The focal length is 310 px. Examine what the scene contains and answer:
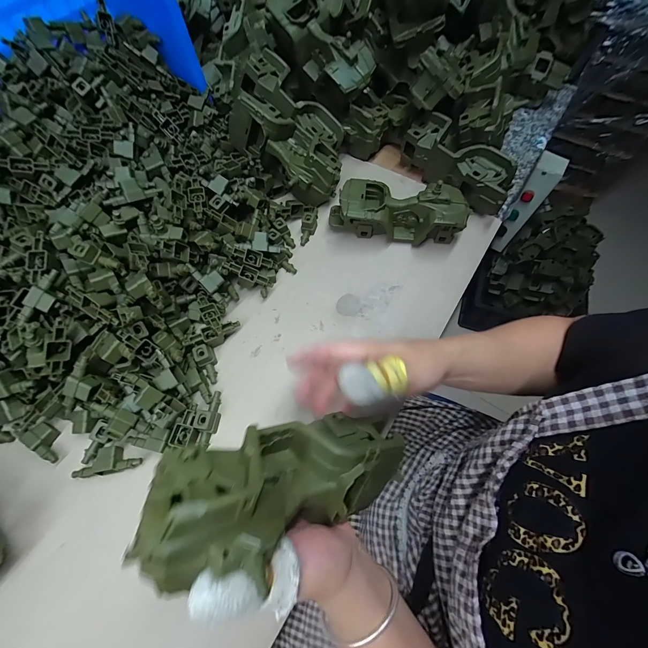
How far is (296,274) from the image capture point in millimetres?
434

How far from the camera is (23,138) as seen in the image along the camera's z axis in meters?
0.382

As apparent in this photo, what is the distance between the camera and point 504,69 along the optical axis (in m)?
0.466

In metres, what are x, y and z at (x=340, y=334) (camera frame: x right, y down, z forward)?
(0.022, 0.013, 0.397)

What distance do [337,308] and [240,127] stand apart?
293 millimetres

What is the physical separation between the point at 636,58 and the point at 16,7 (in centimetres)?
171.1

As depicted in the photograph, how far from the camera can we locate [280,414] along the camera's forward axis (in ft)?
1.177

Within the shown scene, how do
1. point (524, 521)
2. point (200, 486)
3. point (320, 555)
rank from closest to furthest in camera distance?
point (200, 486)
point (320, 555)
point (524, 521)

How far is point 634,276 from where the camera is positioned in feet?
4.750

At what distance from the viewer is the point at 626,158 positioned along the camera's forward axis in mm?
1294

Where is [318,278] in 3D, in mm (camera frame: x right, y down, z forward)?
(-7, -64, 432)

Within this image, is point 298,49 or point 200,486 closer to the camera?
point 200,486

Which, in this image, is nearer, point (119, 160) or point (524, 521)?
point (524, 521)

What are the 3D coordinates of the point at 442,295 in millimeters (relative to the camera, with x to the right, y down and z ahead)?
(165, -39, 429)

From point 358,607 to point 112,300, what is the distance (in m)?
0.369

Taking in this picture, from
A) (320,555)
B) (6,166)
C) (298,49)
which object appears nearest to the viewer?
(320,555)

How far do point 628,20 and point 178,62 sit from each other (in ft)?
4.623

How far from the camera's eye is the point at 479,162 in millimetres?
437

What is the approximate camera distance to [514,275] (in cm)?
103.4

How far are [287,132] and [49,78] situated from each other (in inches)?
11.93

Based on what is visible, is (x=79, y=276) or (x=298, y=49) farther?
(x=298, y=49)

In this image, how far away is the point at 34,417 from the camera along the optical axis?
0.331 m

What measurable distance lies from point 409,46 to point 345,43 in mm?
124
